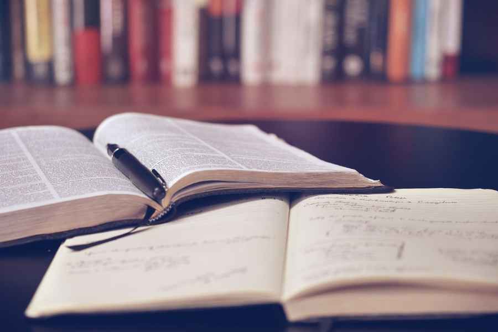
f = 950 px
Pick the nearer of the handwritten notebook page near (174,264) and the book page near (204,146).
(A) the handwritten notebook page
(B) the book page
A
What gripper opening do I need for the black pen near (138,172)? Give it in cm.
1.1 centimetres
